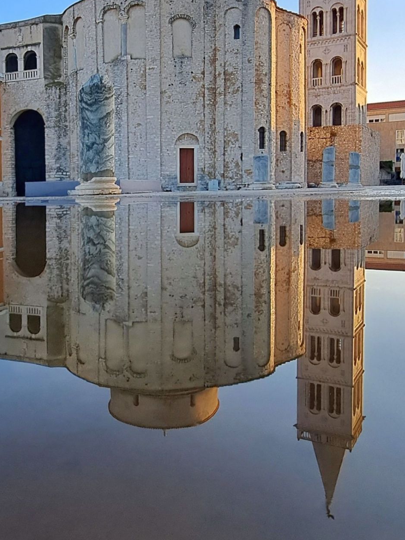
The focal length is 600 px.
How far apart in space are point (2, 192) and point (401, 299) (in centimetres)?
2763

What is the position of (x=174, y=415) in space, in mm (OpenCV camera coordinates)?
(-84, 424, 1766)

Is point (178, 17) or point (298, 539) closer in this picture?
point (298, 539)

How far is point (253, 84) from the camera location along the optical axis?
26932mm

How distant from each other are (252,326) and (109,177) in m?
14.9

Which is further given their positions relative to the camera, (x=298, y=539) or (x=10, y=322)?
(x=10, y=322)

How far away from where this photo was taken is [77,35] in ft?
88.8

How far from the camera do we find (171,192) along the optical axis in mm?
25453

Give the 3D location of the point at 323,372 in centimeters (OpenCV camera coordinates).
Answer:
(42, 36, 217)

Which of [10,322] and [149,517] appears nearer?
[149,517]

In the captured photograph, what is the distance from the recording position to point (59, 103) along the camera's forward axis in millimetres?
29128

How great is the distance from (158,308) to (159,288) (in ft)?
1.80

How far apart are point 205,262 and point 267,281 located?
1023mm

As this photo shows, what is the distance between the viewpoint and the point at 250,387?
2.05m

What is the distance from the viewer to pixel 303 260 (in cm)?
486

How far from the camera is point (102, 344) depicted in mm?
2604

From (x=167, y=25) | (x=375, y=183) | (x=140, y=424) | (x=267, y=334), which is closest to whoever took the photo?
(x=140, y=424)

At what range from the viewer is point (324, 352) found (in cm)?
243

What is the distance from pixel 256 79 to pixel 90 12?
8.05 m

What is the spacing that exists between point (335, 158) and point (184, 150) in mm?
11695

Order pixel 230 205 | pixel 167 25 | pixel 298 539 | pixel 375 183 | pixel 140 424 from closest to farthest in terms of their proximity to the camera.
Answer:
1. pixel 298 539
2. pixel 140 424
3. pixel 230 205
4. pixel 167 25
5. pixel 375 183

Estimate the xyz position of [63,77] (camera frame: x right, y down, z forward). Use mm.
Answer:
(-6978, -9655, 29358)

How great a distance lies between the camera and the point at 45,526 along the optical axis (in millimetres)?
1137
